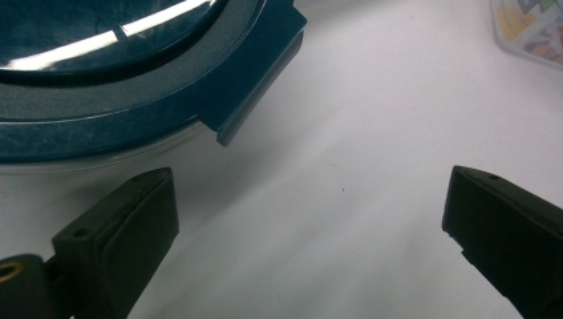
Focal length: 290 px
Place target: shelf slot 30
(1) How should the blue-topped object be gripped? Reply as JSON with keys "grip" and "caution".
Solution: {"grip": "hold it firmly by the outer rim", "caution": "keep it level and avoid pulling on the tab"}
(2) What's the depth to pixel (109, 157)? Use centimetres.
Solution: It's roughly 7.1 cm from the lens.
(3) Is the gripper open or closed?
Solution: Open
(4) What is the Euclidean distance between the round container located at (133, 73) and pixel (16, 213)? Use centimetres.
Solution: approx 8.5 cm
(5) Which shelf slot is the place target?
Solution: The place target is shelf slot 30.
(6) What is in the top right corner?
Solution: Clear plastic tub with colourful contents
